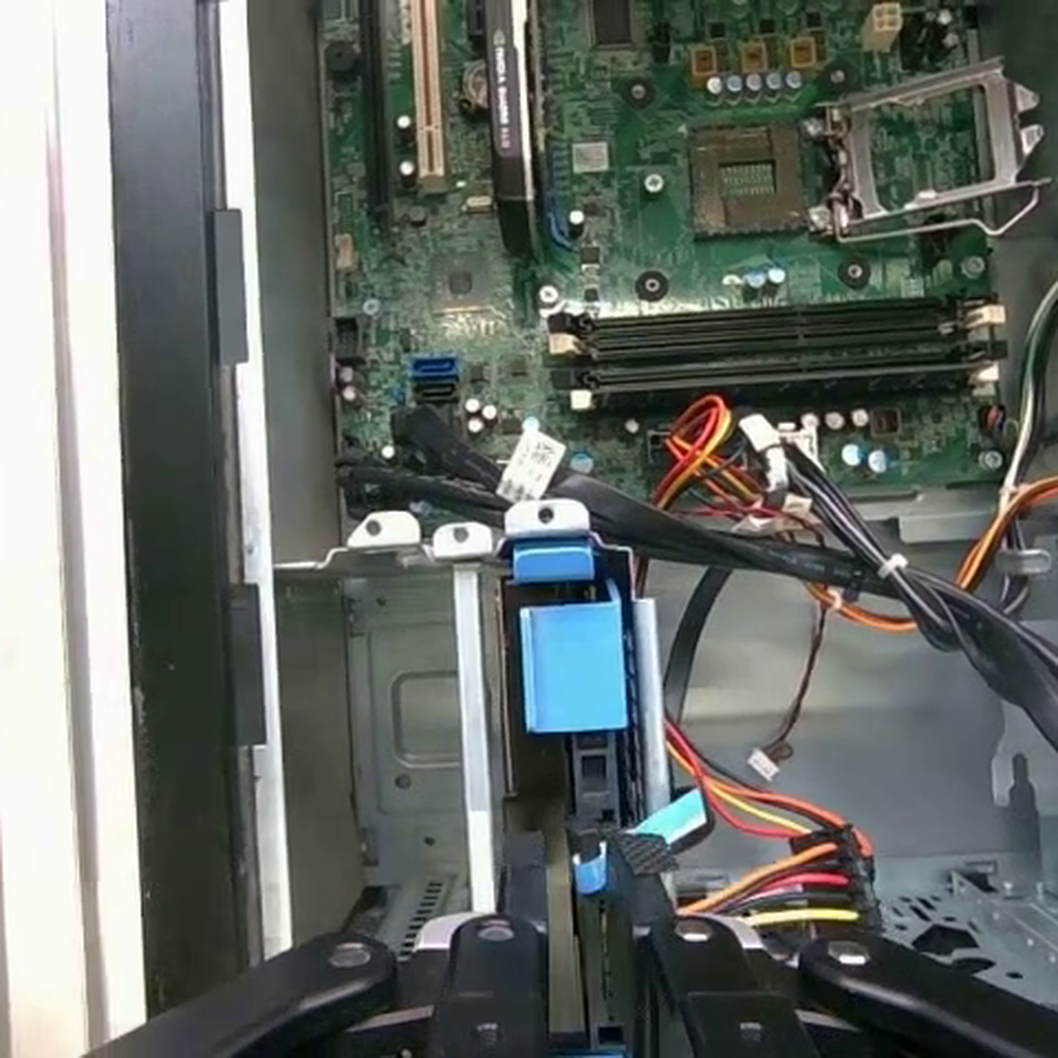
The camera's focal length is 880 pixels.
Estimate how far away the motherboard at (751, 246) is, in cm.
32.8
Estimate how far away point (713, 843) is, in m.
0.336
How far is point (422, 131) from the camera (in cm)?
31.9
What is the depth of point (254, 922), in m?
0.170
